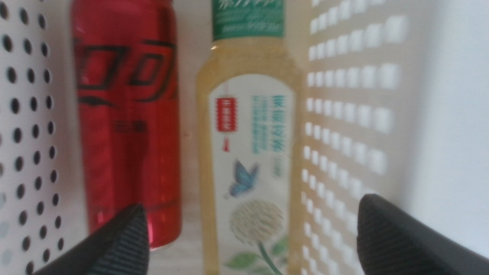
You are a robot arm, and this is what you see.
left or right to line up w/ the red can seen at (x=126, y=114)? left
Would moving the gripper 4.4 centimetres in its pointing direction leave it still before the red can seen at (x=126, y=114)? yes
Quick one: depth of the pale-yellow tea bottle seen at (x=248, y=153)? (Unit: centimeters) Roughly is fine. Spell it out. nineteen centimetres
Vertical offset of the red can seen at (x=126, y=114) w.r.t. gripper axis, gripper frame. (Unit: centimeters) Roughly is fine. Spell it out. two centimetres up
